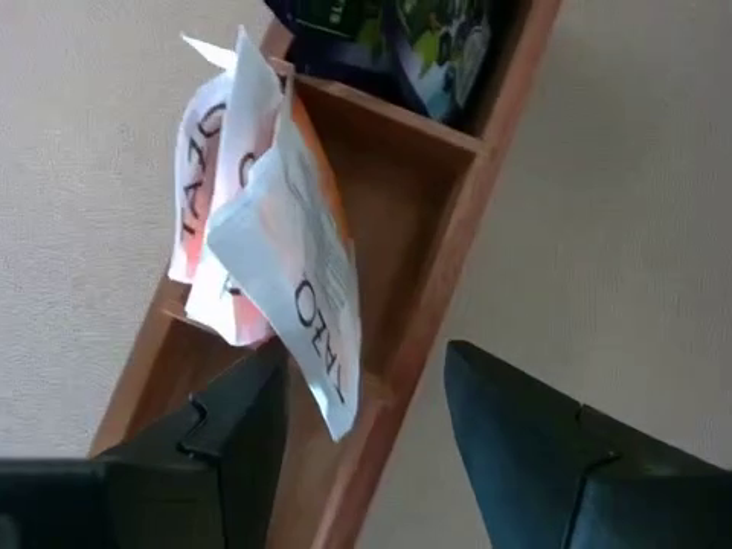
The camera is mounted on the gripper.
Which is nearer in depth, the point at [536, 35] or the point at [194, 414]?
The point at [194, 414].

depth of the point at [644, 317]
19.9 cm.

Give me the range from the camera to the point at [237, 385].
7.8 cm.

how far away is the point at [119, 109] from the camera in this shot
18.9 cm.

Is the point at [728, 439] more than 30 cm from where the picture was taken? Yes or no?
No.

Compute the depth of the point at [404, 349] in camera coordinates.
14.2 cm.

